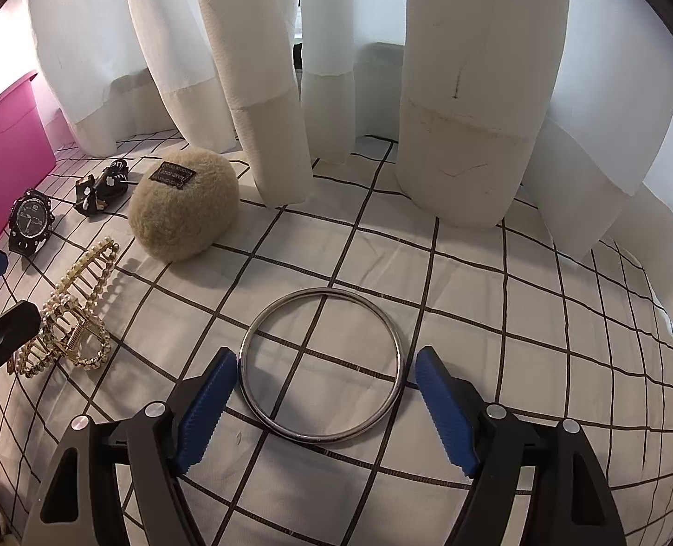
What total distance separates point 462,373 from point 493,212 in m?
0.101

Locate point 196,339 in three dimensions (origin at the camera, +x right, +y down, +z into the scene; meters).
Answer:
(-0.068, 0.032, 0.123)

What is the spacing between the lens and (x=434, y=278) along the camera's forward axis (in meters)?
0.146

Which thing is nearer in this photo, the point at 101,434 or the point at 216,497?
the point at 101,434

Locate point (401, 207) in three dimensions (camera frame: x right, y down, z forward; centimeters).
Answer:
(4.2, -4.2, 17.6)

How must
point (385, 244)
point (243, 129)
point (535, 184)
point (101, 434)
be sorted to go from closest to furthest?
point (101, 434), point (243, 129), point (385, 244), point (535, 184)

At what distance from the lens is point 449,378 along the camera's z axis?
0.292ft

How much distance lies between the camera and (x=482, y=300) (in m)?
0.138

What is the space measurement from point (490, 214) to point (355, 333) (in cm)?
11.3

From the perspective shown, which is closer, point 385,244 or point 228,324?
point 228,324

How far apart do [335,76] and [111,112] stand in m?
0.317

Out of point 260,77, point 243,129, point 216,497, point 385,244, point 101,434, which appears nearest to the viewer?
point 101,434

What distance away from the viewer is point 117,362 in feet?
0.369

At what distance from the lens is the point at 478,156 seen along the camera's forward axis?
0.418ft

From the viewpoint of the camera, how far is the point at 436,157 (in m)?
0.142

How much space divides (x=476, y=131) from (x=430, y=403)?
0.126 m

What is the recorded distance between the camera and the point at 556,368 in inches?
4.47

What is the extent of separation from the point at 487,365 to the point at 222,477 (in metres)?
0.129

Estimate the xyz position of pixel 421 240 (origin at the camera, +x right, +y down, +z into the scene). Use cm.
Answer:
(4.9, -1.9, 16.1)

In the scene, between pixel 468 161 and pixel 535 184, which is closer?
pixel 468 161

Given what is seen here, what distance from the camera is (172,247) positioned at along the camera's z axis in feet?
0.434

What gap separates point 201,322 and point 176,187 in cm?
7.3

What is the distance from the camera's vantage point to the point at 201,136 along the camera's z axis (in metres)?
0.204
